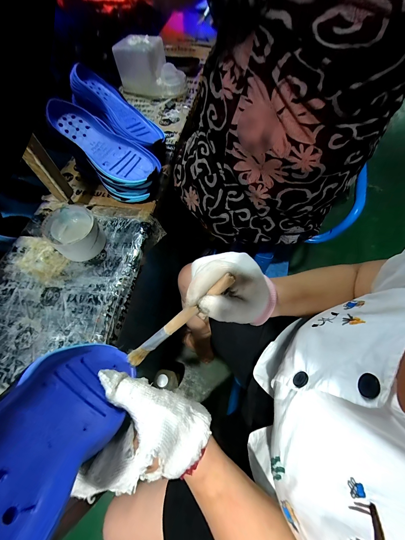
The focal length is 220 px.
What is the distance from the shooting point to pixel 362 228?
47.67 inches

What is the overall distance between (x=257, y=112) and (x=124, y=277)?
341mm

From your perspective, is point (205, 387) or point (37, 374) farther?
point (205, 387)

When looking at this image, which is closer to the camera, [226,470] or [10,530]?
[10,530]

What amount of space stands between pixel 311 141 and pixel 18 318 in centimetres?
53.0

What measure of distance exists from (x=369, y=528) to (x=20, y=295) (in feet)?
1.540

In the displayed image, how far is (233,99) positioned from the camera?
36.2 centimetres

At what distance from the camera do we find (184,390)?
0.886 metres

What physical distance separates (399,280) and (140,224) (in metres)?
0.386

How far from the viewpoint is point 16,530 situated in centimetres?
10.0

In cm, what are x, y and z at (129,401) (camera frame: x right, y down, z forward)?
(-6.5, 11.6, 19.5)

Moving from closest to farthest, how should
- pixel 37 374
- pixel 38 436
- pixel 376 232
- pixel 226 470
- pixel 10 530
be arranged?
pixel 10 530 < pixel 38 436 < pixel 37 374 < pixel 226 470 < pixel 376 232

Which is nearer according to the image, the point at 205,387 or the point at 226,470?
the point at 226,470

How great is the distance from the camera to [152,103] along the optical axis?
0.575m

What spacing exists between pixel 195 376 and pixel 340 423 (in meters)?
0.802

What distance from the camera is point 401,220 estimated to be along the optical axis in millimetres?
1199

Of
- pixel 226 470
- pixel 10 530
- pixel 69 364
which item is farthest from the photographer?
pixel 226 470

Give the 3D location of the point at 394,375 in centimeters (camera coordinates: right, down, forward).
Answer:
(13.0, 7.1, 14.9)

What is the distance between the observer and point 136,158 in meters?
0.404

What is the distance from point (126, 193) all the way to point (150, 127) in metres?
0.159

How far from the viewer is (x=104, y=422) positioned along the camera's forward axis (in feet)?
0.599

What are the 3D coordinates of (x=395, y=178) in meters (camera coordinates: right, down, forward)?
(1.002, -0.475, 1.143)

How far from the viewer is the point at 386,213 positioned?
1182 millimetres
